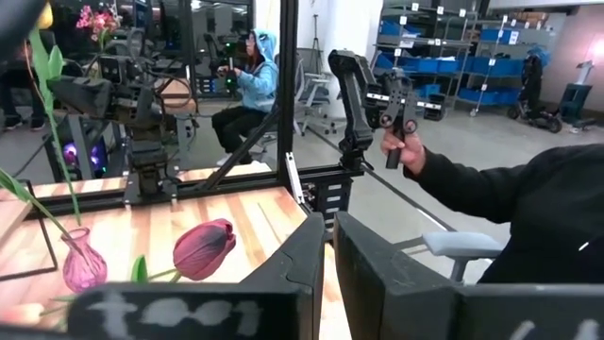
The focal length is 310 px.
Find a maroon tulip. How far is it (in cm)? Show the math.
Pixel: (204, 245)
Opposite edges: (188, 231), (220, 264)
Span in pixels = √((220 − 188)² + (264 − 231)²) = 46 px
Real span ≈ 3.2 cm
Distance = focal length × real span / span in pixels = 310 × 3.2 / 46 = 21.6 cm
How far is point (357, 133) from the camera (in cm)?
94.8
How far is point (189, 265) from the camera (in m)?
0.206
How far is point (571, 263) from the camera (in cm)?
47.3
